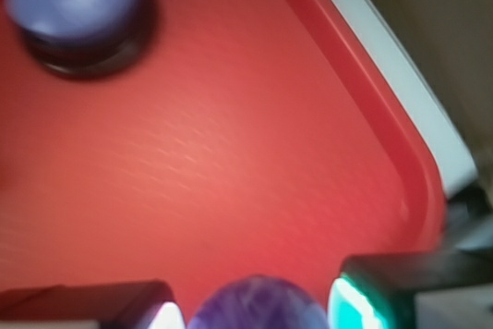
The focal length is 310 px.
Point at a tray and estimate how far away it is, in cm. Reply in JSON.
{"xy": [254, 178], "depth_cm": 18.7}
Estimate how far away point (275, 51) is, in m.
0.199
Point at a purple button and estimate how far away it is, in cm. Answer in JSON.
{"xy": [78, 8], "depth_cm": 15.6}
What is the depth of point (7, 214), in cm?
16.8
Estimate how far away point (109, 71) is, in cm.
18.3
